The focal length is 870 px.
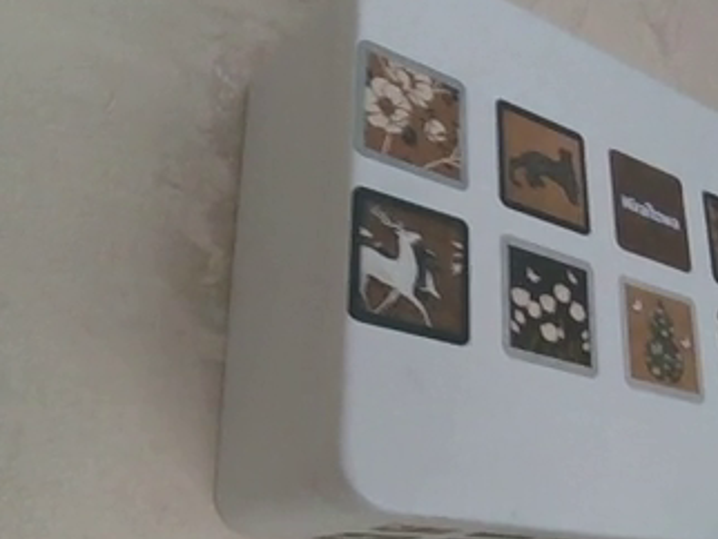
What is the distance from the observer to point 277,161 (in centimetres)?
28.9

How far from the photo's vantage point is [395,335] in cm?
22.9

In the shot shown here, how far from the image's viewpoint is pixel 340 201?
24.1 cm

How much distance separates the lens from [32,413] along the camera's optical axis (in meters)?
0.256

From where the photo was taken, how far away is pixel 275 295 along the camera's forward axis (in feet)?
0.864

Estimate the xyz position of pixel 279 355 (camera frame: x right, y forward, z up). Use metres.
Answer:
(-0.023, 0.252, -0.025)

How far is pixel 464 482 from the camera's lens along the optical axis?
0.736 feet

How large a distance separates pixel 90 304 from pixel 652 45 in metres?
0.372

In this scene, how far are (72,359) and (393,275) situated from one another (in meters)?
0.105

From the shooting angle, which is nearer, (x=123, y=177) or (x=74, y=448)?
(x=74, y=448)

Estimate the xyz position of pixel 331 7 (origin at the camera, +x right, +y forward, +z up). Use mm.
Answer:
(-8, 278, 81)

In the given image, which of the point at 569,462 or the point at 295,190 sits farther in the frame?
the point at 295,190

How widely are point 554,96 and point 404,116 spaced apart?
2.73 inches

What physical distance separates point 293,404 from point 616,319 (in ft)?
0.367

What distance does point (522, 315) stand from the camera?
0.839 feet

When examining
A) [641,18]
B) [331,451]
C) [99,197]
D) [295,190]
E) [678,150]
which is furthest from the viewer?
[641,18]

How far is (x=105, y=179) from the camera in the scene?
0.965 ft

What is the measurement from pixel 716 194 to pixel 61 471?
25.5cm

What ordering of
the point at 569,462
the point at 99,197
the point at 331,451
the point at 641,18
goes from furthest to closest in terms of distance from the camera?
1. the point at 641,18
2. the point at 99,197
3. the point at 569,462
4. the point at 331,451

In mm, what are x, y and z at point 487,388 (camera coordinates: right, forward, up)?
(36, 239, -33)

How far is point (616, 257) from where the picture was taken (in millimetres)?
288

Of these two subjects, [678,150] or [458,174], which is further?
[678,150]

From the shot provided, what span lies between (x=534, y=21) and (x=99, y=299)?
0.573ft
